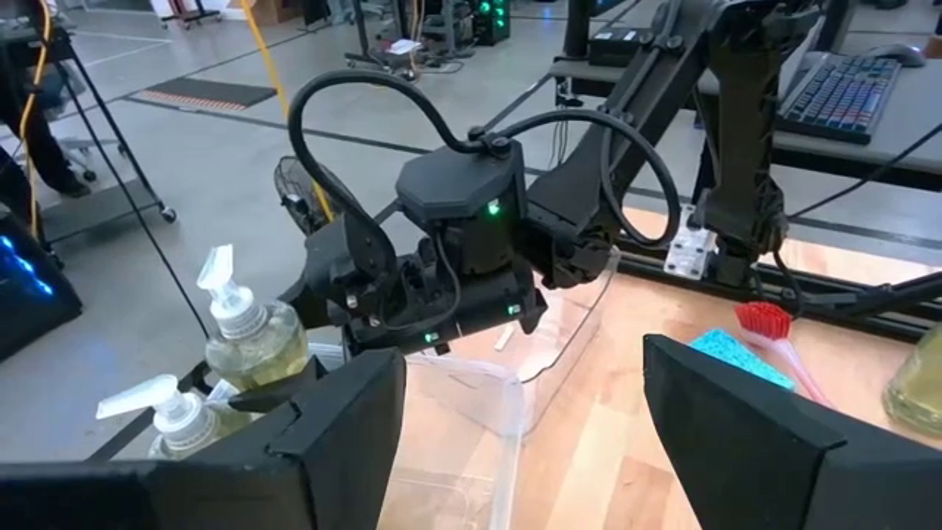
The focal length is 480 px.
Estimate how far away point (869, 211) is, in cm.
235.6
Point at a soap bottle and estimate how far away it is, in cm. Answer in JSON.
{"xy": [256, 351], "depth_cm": 30.6}
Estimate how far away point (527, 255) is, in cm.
33.1
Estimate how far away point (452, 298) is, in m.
0.311
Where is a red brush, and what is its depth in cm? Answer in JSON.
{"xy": [763, 317], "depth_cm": 56.8}
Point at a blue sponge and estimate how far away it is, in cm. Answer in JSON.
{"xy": [727, 345], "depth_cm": 56.0}
